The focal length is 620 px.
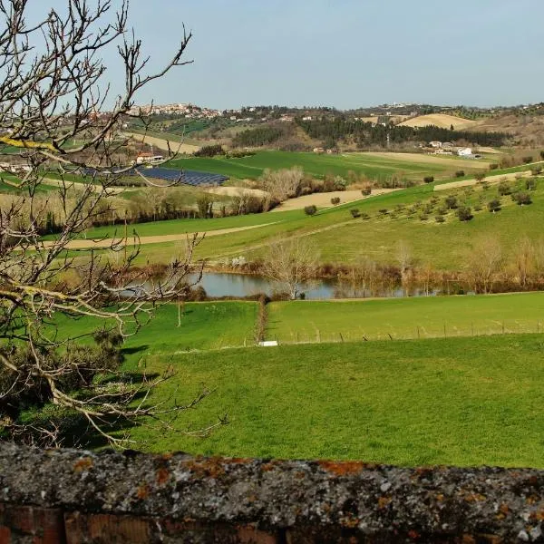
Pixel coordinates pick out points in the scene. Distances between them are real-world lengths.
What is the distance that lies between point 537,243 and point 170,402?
2067 inches

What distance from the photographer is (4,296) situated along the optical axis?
22.1ft

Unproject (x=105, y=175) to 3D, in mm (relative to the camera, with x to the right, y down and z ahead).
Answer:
(-1860, -1080, 6953)

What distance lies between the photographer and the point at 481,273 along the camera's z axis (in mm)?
62500

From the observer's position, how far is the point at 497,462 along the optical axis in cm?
2031

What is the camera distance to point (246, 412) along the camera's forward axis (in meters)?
28.8

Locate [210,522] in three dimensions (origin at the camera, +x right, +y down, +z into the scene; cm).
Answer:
(-24, 100, 248)

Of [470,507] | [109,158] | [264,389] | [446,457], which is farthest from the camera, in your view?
[264,389]

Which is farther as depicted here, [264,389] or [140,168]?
[264,389]

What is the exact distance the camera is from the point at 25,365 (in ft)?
22.0

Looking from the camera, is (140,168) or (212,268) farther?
(212,268)

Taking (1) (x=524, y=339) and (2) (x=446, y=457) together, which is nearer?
(2) (x=446, y=457)

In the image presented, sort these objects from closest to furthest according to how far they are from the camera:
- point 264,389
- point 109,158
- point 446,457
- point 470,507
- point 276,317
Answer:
point 470,507, point 109,158, point 446,457, point 264,389, point 276,317

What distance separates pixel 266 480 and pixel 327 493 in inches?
10.3

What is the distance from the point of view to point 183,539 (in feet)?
8.20

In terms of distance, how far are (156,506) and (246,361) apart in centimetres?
3496

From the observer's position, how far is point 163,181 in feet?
25.6

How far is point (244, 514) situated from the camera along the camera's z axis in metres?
2.45

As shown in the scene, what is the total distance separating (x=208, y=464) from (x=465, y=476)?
3.51 feet

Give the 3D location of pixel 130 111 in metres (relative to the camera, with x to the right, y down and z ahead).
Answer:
(-1.44, -1.63, 6.30)

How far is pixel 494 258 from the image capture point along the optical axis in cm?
6247

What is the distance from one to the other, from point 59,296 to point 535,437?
2143 centimetres

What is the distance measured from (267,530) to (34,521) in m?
1.00
